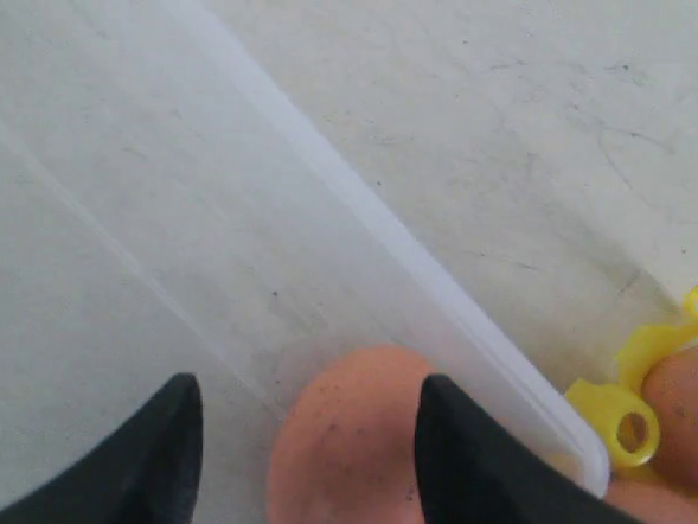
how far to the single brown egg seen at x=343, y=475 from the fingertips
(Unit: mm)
17 millimetres
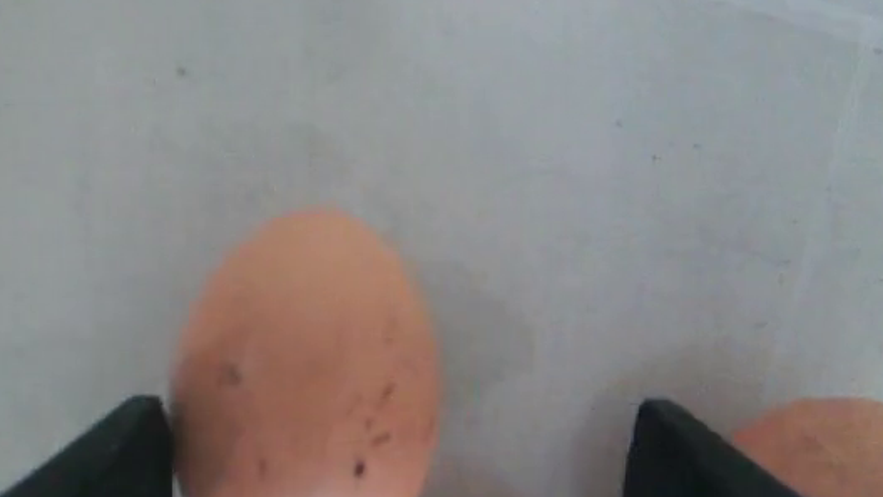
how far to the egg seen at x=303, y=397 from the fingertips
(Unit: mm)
17 millimetres
